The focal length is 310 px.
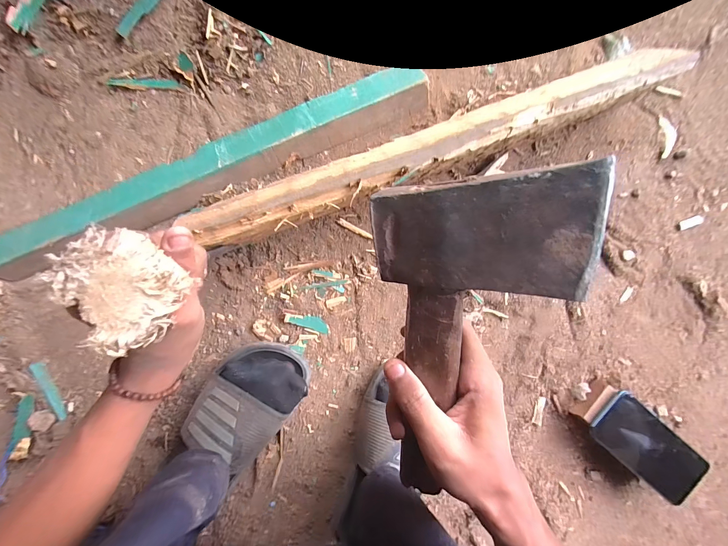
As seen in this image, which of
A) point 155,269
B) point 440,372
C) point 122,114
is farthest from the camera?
point 122,114

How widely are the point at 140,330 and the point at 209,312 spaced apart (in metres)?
0.23

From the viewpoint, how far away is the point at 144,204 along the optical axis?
0.36 meters

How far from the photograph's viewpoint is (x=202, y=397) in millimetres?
371

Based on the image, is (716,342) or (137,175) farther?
(716,342)

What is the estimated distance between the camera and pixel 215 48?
1.171 ft

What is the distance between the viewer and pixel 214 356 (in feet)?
1.34

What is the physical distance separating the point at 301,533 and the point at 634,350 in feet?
1.78

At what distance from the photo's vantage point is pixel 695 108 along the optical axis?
0.41 meters

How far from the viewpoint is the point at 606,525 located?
1.544ft

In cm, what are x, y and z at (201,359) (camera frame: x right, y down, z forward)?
(-21.2, 11.3, 40.7)

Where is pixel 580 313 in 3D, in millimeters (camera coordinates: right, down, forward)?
(297, 55, 427)

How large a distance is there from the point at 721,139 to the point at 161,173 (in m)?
0.73

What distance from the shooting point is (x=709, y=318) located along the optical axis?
442mm

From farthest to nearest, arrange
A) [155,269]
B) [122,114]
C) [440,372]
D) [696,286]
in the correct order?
[696,286] > [122,114] > [440,372] > [155,269]

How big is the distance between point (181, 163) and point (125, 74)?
116 millimetres

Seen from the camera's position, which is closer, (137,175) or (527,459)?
(137,175)

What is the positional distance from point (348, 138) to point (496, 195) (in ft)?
0.94

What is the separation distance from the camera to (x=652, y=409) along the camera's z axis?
44.9cm

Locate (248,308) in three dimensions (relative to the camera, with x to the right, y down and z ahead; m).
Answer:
(-0.150, 0.046, 0.405)

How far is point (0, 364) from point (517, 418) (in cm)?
67.3

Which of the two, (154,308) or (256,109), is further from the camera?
(256,109)

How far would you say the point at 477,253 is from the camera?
162 millimetres
